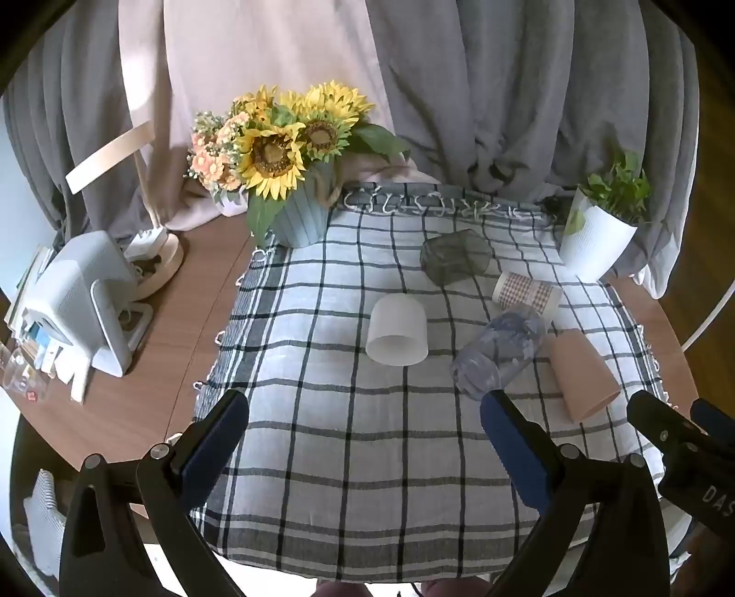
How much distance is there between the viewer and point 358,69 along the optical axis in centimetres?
34.2

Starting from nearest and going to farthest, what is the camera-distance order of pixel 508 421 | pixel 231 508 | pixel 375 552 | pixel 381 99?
1. pixel 508 421
2. pixel 375 552
3. pixel 231 508
4. pixel 381 99

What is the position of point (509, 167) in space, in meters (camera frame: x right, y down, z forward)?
(0.289, -0.286, 0.455)

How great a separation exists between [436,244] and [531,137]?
0.285 metres

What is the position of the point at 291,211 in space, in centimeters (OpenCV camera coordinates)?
(-11.3, -15.4, 40.5)

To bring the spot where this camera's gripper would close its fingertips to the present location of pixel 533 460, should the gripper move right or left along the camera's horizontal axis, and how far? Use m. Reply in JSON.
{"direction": "right", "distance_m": 0.049}

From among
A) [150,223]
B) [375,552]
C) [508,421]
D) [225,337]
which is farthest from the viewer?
[150,223]

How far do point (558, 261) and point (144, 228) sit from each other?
0.936m

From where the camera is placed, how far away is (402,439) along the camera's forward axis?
0.896ft

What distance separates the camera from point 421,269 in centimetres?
43.5

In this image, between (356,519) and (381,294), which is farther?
(381,294)

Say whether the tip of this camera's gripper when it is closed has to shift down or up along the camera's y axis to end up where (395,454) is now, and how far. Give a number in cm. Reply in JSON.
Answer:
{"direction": "down", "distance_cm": 11.2}

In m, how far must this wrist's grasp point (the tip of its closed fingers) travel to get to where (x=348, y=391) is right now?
0.189

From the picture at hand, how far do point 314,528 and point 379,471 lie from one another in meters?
0.089

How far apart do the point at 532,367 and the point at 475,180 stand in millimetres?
391

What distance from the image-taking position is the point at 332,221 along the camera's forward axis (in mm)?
526

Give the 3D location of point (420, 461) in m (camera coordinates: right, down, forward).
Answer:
(0.058, 0.153, 0.256)

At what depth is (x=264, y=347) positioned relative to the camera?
0.344 metres

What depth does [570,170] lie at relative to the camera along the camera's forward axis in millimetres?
443

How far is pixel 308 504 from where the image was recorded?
0.228 m

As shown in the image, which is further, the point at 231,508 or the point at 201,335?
the point at 201,335

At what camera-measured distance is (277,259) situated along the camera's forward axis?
458 mm

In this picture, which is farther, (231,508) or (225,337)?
(225,337)

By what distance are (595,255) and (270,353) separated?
560mm

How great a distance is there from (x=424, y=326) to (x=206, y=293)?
351 mm

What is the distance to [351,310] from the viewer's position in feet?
1.257

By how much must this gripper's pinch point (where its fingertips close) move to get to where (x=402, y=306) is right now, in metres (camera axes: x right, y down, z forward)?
(0.042, -0.040, 0.177)
